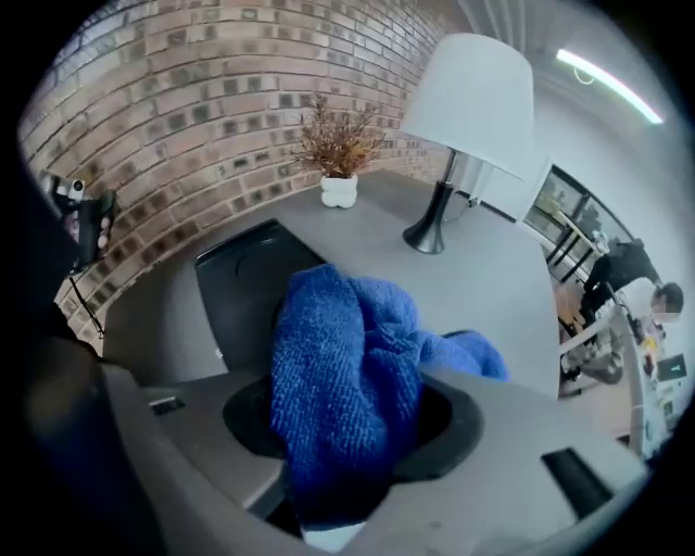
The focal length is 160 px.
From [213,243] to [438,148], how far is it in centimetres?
185.2

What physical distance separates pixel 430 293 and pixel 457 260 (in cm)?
13.0

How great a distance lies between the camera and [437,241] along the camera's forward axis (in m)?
0.315

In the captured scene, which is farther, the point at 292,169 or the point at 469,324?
the point at 292,169

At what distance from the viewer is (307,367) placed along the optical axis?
67 mm

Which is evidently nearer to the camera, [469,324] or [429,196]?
[469,324]

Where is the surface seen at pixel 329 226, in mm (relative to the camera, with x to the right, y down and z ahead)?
(-43, -114, 372)

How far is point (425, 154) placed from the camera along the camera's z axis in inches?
43.85

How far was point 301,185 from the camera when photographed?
604 mm

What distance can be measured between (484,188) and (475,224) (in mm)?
2984

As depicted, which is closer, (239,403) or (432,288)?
(239,403)

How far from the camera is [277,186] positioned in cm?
53.8

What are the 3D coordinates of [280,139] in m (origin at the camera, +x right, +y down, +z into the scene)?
(-0.228, -0.459, 0.437)

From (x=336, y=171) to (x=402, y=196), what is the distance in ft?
0.890

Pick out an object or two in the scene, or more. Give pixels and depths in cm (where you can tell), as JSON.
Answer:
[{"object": "bunched blue terry cloth", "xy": [345, 365], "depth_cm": 6.6}, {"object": "small white pot", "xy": [339, 193], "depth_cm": 39.6}, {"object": "brick wall", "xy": [196, 98]}]

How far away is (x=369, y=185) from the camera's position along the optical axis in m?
0.573

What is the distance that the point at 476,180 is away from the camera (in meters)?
2.215

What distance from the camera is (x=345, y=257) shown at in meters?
0.304
